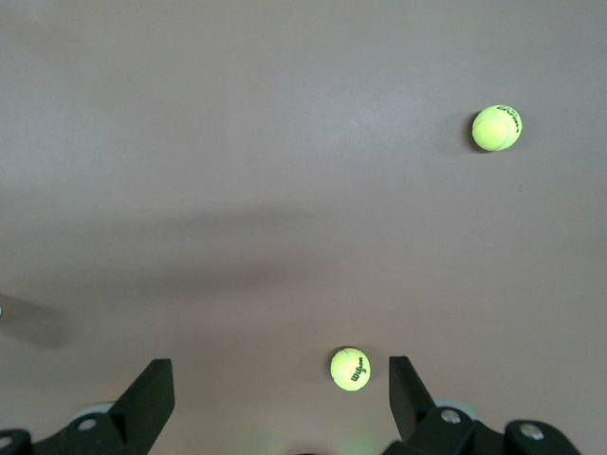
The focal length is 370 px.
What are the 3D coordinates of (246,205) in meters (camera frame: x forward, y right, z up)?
(0.614, -0.100, 0.040)

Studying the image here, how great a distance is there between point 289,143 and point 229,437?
561 millimetres

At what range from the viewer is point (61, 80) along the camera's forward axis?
582mm

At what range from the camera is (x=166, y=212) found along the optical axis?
620mm

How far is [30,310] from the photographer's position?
0.66 m

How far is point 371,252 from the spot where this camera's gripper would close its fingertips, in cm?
47.7

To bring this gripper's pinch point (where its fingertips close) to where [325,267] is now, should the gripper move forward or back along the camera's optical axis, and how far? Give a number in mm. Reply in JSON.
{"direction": "forward", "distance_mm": 468}

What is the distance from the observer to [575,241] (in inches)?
24.07

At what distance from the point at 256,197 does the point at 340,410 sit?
425mm

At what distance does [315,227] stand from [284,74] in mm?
249

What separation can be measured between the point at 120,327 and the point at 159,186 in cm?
27.2

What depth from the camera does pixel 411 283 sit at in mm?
633

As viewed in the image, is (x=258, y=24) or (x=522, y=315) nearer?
(x=258, y=24)

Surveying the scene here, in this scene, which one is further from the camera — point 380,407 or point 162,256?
point 380,407

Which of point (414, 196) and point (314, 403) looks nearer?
point (414, 196)

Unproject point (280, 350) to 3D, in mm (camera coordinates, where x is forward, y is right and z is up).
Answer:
(663, -46, -219)

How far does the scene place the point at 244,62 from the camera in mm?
571

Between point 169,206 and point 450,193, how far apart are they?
1.536ft

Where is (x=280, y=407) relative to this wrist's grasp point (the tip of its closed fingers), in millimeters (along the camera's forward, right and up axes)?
(520, -37, -274)

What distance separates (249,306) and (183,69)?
16.01 inches

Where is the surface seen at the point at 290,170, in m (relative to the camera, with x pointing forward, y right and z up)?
(0.602, -0.025, 0.096)

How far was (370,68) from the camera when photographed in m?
0.57

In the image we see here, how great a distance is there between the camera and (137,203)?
61.8cm

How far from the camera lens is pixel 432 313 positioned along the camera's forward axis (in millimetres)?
642

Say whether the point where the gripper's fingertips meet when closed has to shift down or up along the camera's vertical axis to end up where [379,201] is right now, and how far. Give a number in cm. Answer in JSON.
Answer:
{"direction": "up", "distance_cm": 10.5}
